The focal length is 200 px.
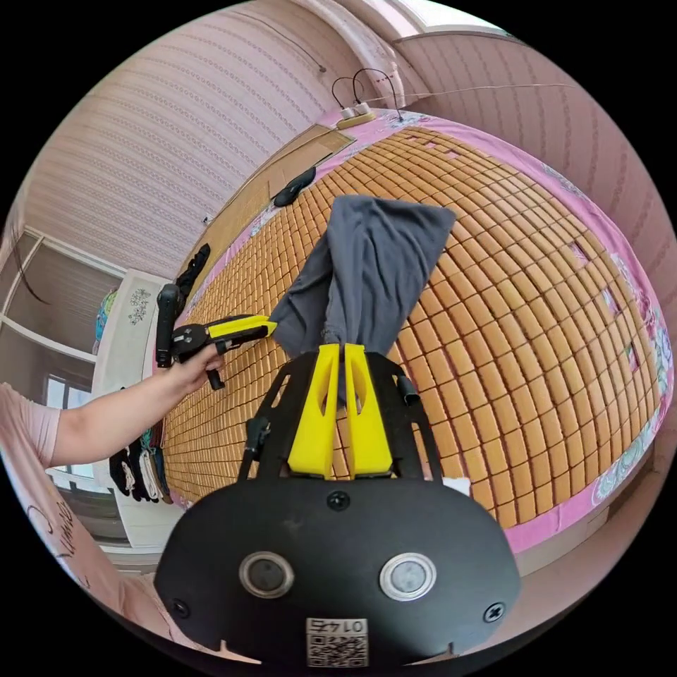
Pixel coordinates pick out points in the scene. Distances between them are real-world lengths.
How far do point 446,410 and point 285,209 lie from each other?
64.2cm

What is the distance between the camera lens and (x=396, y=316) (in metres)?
0.235

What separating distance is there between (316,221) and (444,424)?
0.454 metres

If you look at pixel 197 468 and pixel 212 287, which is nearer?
pixel 197 468

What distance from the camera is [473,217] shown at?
0.214 metres

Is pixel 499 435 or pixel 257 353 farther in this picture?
pixel 257 353

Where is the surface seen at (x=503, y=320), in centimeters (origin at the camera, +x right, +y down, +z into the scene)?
(18.5, -2.7, 17.6)

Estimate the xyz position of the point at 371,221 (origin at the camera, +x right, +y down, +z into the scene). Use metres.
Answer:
(0.052, -0.203, 0.286)

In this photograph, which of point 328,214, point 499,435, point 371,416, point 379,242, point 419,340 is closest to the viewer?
point 371,416

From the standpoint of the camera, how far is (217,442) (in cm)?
42.2

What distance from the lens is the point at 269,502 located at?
4.2 centimetres

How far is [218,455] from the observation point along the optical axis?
409 mm

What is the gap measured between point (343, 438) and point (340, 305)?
17.2 centimetres

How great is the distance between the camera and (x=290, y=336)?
327 mm

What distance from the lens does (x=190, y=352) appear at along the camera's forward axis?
0.244 meters

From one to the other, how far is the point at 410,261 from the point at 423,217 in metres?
0.082

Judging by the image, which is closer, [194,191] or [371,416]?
[371,416]

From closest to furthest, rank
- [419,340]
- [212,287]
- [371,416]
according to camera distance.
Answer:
[371,416]
[419,340]
[212,287]

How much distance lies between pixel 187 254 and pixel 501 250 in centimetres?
220.6

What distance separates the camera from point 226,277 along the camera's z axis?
622mm

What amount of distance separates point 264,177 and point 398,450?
1277 millimetres

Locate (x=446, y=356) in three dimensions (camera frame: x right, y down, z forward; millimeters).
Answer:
(122, 13, 205)

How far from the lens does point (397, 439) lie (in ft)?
0.213
